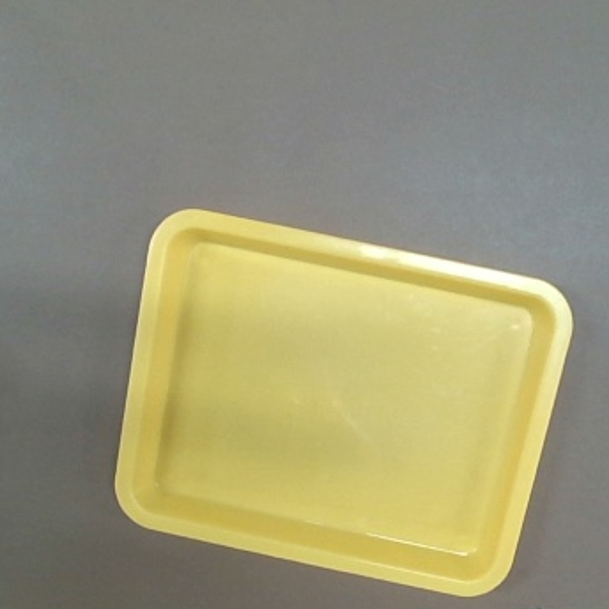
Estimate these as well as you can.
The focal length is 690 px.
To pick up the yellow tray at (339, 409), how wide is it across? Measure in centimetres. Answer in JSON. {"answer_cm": 33.1}
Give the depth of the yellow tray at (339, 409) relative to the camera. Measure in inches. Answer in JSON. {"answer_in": 22.4}
